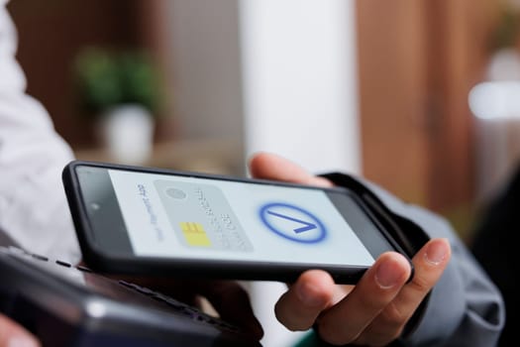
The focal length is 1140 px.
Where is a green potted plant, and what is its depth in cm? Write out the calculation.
Pixel: (120, 99)
Edge pixels: (103, 49), (140, 163)
Size in pixels = √((140 - 103)² + (163 - 49)²) = 120 px
True size ≈ 23.2 cm
Distance from the camera = focal length · true size / size in pixels = 1140 · 23.2 / 120 = 220.4 cm
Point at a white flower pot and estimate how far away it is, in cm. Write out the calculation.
Pixel: (128, 133)
Edge pixels: (119, 105), (138, 164)
Size in pixels = √((138 - 119)² + (164 - 105)²) = 62 px
True size ≈ 11.9 cm
Distance from the camera = focal length · true size / size in pixels = 1140 · 11.9 / 62 = 218.8 cm
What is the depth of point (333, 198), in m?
1.034
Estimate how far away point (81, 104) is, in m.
2.241
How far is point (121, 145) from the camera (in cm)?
220.8
